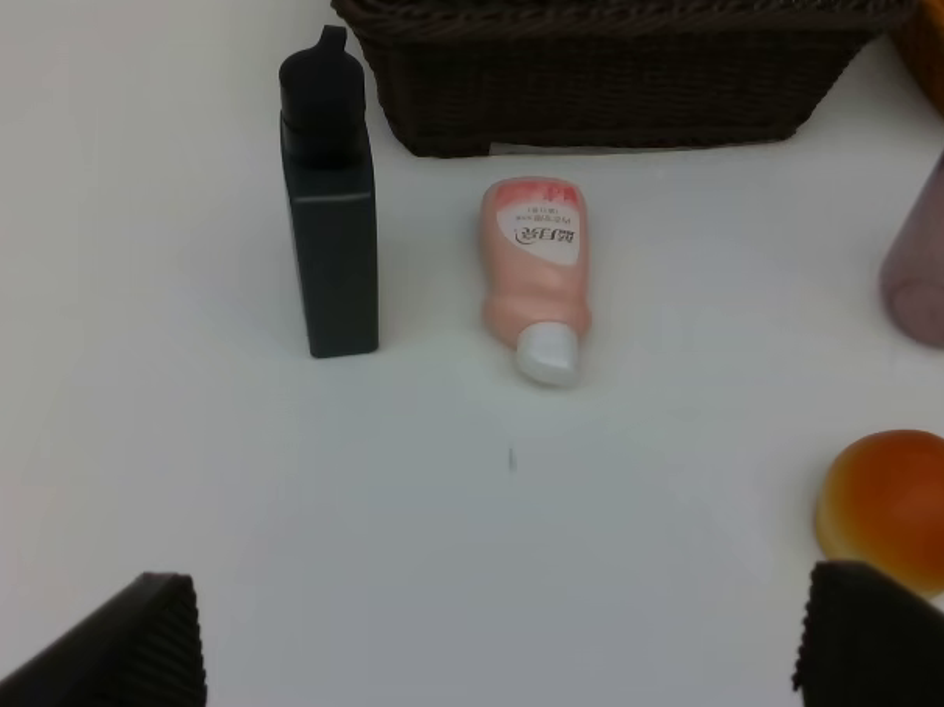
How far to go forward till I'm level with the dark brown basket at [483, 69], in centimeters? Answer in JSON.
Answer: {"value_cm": 39.3}
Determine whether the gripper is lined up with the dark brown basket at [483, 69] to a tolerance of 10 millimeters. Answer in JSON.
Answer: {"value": false}
